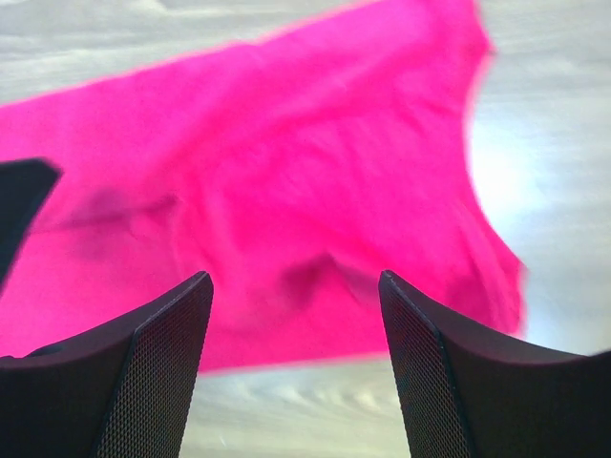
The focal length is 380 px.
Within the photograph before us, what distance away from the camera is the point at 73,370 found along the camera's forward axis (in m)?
0.063

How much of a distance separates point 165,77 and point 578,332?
0.312m

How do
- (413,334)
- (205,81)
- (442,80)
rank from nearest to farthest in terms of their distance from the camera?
1. (413,334)
2. (442,80)
3. (205,81)

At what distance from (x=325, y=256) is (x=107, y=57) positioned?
0.218 m

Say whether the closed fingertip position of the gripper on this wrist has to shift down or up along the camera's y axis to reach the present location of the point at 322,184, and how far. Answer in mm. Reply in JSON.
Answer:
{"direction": "up", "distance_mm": 49}

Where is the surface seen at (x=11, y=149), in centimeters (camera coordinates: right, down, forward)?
(-22.8, -6.3, 28.5)

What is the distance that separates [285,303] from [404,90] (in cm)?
15.0

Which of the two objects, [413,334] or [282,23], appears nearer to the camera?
[413,334]

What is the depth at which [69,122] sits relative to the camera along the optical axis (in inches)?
10.77

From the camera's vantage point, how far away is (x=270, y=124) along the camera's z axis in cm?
24.3

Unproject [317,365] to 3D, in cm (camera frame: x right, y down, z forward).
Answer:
(0.6, 9.2, 25.6)

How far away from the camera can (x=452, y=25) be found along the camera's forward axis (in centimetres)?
22.5

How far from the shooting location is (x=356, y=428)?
0.832 ft

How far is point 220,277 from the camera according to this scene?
9.71 inches

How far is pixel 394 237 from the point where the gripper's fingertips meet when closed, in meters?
0.099

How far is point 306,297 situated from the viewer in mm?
246

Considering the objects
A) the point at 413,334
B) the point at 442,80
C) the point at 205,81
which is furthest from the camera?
the point at 205,81

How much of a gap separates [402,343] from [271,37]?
0.694 feet

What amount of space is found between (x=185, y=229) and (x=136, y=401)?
0.184 m

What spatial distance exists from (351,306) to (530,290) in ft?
0.364

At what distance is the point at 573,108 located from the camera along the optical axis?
22.2cm

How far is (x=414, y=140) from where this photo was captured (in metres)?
0.229

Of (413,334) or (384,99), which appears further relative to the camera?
(384,99)

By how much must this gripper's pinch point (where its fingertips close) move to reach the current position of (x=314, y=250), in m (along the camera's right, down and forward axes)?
(0.010, -0.008, 0.076)

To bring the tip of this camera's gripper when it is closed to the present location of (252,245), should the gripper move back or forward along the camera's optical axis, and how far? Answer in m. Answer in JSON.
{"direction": "forward", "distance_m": 0.085}

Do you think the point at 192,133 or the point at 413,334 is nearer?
the point at 413,334

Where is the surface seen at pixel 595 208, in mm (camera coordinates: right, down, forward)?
(172, -14, 222)
